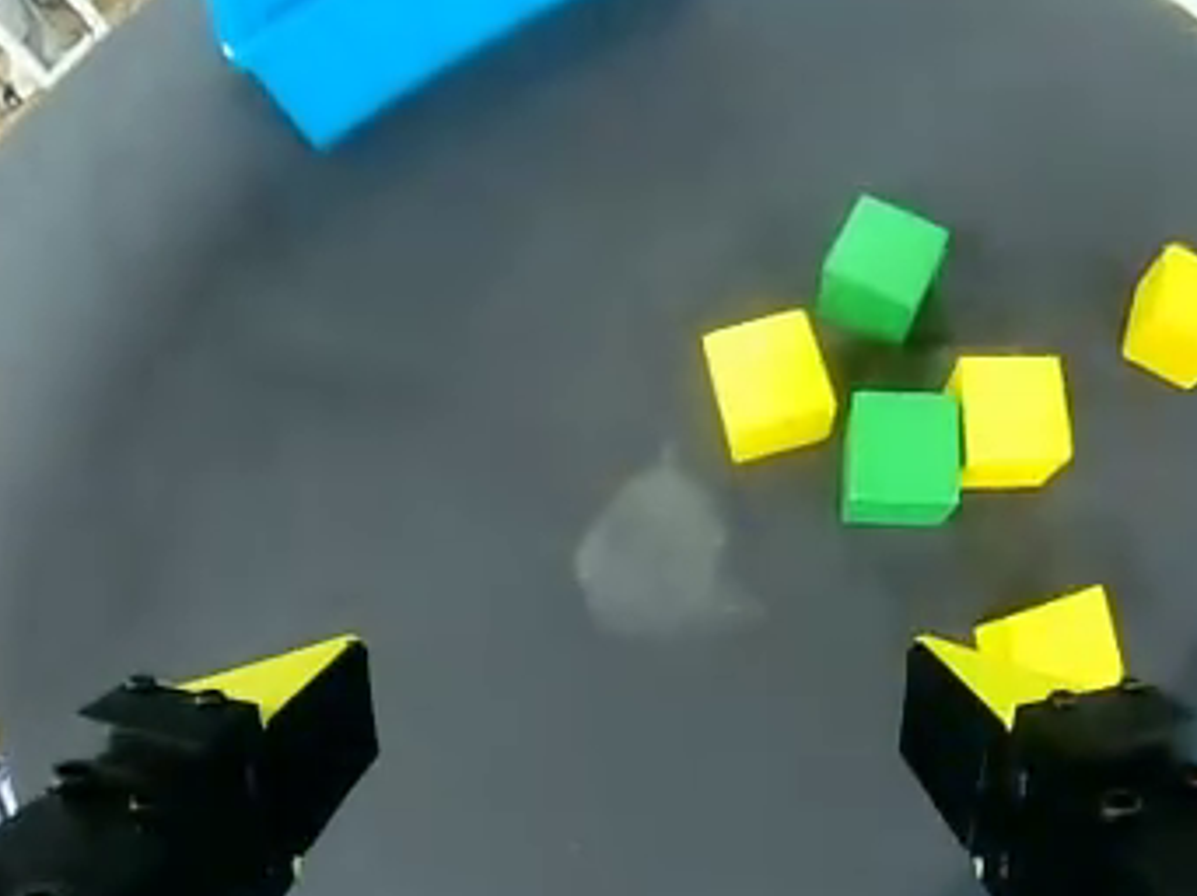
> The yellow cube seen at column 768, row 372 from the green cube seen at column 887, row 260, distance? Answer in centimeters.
5.0 cm
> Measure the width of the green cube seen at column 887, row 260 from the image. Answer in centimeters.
3.0 cm
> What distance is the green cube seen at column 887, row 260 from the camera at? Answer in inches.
8.1 in
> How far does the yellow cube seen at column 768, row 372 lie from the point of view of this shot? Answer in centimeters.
19.9 cm
